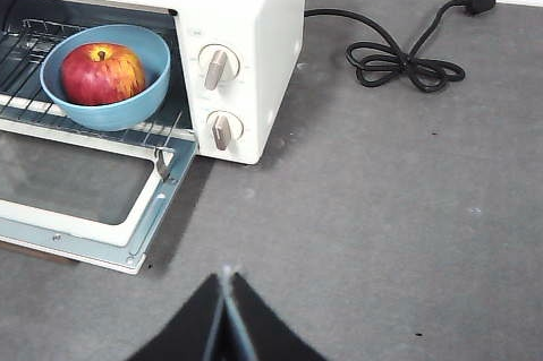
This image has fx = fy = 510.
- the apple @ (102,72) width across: 72 millimeters
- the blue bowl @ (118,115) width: 115 millimeters
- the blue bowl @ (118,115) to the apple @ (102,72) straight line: 39 millimeters
